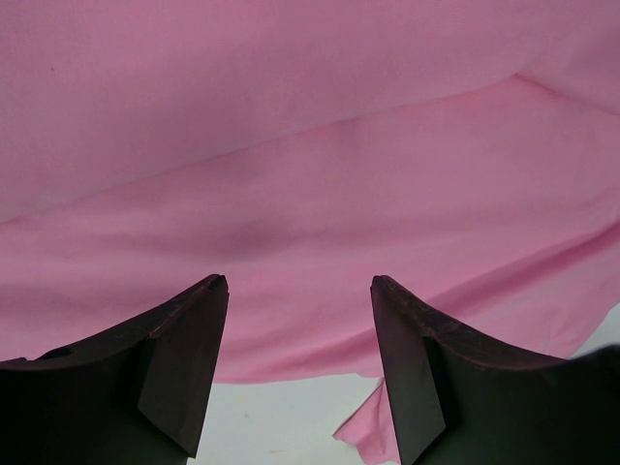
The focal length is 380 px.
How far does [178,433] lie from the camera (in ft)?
0.32

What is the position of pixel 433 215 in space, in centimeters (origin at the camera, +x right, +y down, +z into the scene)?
(7.3, -1.4, 23.0)

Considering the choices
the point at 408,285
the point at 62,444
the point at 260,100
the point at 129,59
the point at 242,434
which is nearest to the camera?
the point at 62,444

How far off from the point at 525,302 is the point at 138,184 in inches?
11.28

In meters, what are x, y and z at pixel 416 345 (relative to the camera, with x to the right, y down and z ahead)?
(0.024, 0.025, 0.087)

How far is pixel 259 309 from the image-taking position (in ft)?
0.76

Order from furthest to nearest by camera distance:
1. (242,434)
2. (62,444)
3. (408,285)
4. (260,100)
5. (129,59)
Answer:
(242,434) > (408,285) > (260,100) > (129,59) > (62,444)

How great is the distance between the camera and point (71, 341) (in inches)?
8.05

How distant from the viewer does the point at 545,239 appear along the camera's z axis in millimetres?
271

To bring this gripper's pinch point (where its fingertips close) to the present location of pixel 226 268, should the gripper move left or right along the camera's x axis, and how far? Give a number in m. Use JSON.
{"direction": "left", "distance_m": 0.042}

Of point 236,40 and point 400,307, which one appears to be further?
point 236,40

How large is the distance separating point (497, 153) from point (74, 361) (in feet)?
0.73

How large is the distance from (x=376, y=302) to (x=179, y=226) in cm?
10.7

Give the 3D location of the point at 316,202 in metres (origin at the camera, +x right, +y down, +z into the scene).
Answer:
(0.002, -0.019, 0.204)

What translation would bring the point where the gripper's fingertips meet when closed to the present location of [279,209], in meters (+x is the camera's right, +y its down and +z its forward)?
(-0.012, -0.031, 0.051)

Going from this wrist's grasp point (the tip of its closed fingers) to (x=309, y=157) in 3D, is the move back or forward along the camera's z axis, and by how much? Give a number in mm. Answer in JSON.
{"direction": "forward", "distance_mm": 39}

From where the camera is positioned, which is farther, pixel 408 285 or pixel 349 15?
pixel 408 285

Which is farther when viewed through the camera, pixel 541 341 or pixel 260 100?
pixel 541 341

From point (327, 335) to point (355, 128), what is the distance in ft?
0.46

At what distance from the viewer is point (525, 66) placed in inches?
7.49

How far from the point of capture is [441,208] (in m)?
0.23

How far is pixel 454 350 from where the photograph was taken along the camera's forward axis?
73 mm

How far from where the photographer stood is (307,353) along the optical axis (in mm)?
257

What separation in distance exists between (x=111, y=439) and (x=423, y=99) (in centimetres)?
18.3

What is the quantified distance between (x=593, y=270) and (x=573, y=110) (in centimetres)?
14.9

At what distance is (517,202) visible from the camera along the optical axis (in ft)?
0.80

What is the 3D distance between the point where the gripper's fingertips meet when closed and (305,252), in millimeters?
70
